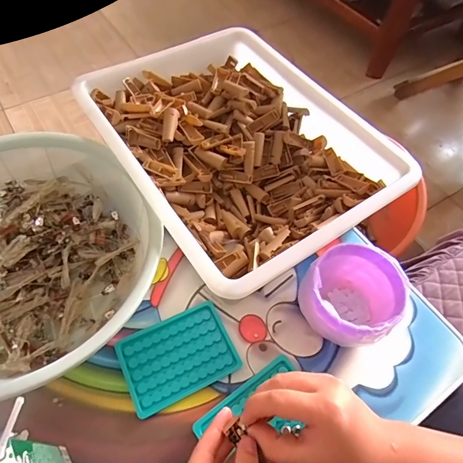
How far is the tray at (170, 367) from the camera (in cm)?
44.5
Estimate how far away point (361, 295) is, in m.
0.416
